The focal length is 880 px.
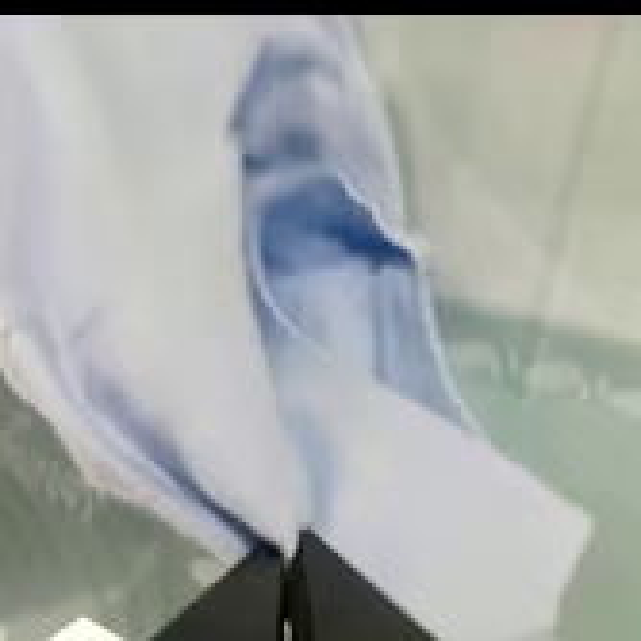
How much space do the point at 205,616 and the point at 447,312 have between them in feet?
0.715

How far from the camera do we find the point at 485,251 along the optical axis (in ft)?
1.090

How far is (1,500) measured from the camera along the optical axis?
0.490 meters

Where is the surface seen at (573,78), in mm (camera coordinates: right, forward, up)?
(86, 312, 82)

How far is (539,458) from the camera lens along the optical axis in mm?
322

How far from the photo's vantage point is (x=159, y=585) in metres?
0.427

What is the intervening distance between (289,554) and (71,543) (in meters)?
0.320

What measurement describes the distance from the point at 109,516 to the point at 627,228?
0.288 metres

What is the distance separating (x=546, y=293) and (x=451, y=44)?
0.336 ft

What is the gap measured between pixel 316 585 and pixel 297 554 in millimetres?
17

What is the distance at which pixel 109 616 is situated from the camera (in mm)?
445

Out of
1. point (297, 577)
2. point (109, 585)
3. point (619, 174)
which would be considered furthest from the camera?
point (109, 585)

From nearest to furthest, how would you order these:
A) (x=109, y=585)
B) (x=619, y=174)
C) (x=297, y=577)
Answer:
(x=297, y=577) → (x=619, y=174) → (x=109, y=585)

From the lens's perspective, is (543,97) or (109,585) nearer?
(543,97)

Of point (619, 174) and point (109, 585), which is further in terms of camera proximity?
point (109, 585)

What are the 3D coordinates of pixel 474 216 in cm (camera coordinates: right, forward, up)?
(5.7, 33.5, 3.8)

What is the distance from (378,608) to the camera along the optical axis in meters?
0.148

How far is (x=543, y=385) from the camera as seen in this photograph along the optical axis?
1.052ft

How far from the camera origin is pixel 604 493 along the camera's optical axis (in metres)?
0.309

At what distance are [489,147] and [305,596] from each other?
0.214m

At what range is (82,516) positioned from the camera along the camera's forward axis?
45.7 centimetres

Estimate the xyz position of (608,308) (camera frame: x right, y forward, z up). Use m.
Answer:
(0.098, 0.308, 0.004)
